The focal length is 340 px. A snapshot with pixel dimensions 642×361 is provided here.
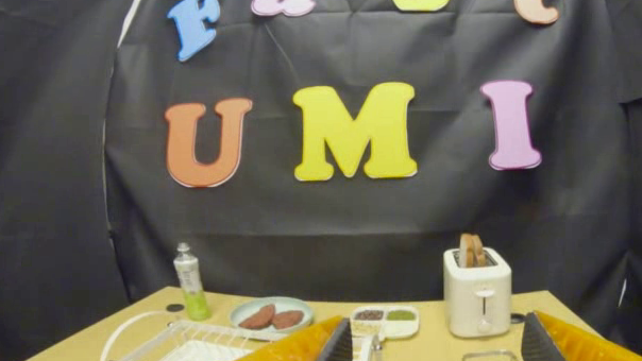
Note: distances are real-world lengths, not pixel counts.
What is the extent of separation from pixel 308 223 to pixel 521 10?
103.3cm

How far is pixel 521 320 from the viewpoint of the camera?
0.61 m

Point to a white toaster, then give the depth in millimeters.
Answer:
(477, 292), 557 millimeters

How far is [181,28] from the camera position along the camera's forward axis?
3.603 feet

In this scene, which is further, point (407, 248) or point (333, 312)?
point (407, 248)

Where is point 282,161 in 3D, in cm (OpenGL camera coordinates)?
(-11.5, 6.1, -99.7)

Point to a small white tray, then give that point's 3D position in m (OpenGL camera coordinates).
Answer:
(385,320), at (0.125, -0.362, -0.709)

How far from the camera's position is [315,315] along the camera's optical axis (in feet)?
2.58

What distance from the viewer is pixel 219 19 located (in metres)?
1.07

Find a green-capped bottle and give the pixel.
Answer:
[190, 284]

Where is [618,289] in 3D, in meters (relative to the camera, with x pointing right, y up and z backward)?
(0.937, -0.430, -0.752)

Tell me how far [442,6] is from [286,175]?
77.7cm

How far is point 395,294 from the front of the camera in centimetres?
91.8

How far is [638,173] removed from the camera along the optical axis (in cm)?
70.0

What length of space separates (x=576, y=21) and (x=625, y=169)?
0.62 metres

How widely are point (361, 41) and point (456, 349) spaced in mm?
969

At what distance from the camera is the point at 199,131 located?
1056mm

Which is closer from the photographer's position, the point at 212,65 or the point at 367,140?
the point at 367,140

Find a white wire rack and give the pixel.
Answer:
(174, 344)

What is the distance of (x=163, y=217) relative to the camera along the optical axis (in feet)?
3.52
